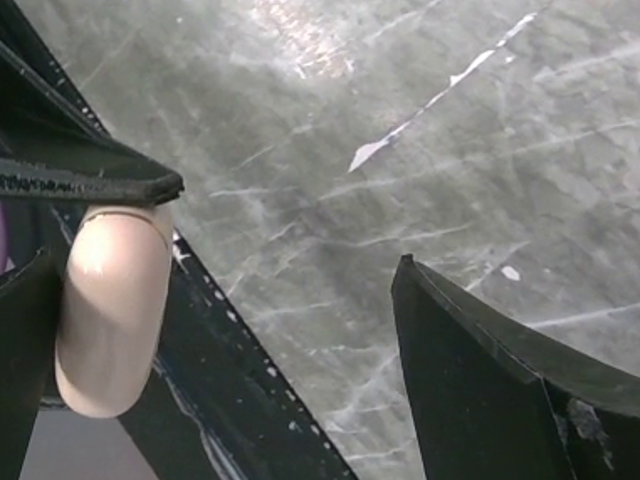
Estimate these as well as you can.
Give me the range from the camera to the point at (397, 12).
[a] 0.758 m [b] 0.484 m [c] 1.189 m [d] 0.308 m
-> d
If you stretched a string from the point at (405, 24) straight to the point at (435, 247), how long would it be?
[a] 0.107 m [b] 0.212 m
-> a
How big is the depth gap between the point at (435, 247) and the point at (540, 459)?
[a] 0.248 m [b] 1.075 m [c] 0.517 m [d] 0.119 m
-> a
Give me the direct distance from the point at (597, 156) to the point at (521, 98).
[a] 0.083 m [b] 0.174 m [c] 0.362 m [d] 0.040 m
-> d
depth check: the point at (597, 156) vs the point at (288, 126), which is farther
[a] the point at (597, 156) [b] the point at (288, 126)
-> b
